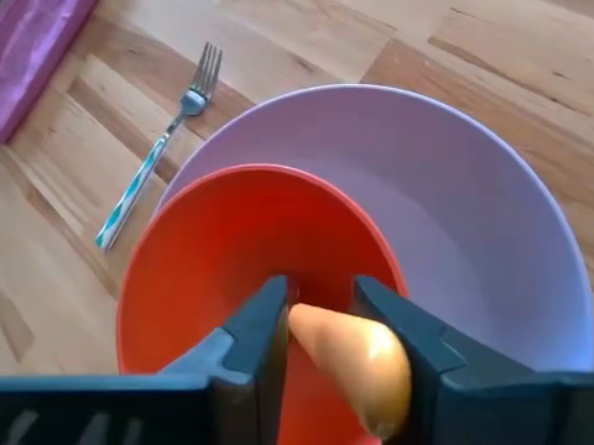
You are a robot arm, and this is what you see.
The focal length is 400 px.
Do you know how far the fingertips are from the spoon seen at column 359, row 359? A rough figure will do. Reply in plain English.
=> Straight-line range from the fingertips to the spoon seen at column 359, row 359: 4 cm.
